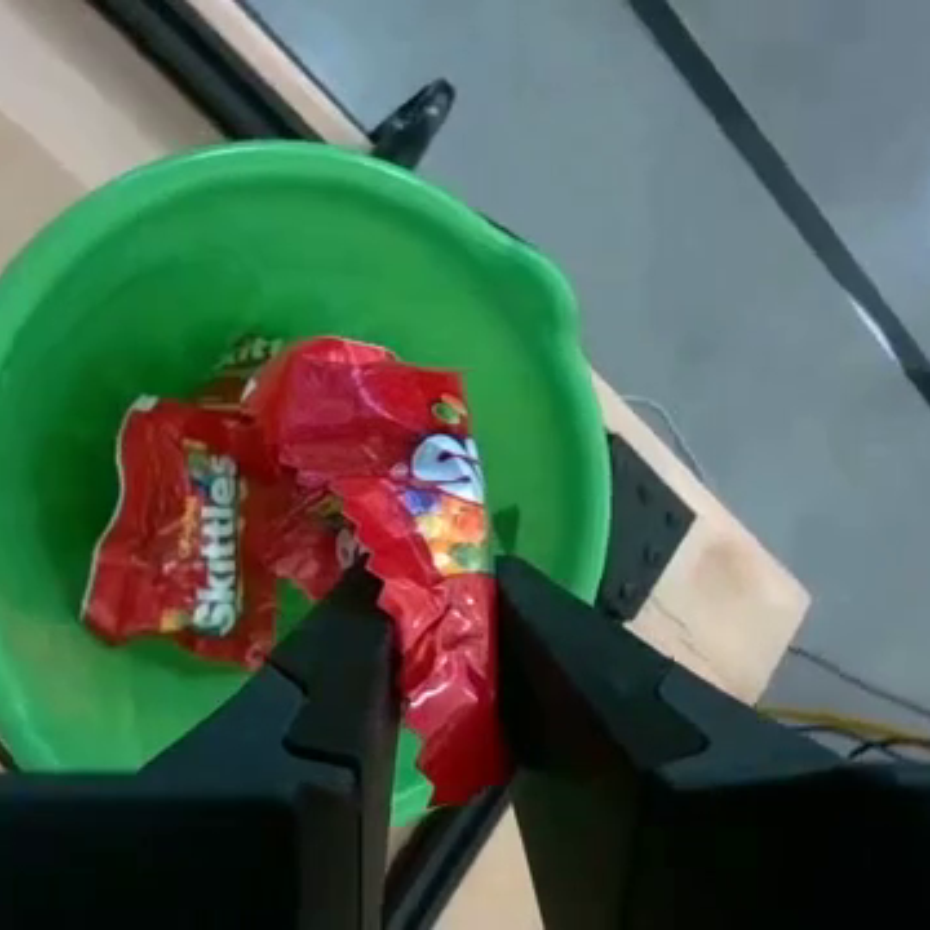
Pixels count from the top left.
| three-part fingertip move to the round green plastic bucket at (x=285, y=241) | 3.7 centimeters left, 3.0 centimeters up, 14.3 centimeters forward. |
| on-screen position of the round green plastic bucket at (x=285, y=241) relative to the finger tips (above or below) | Above. |
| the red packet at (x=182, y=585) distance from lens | 25.8 centimeters. |
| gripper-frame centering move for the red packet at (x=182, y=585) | 7.1 centimeters left, 7.1 centimeters down. |
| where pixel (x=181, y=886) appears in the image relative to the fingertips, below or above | Below. |
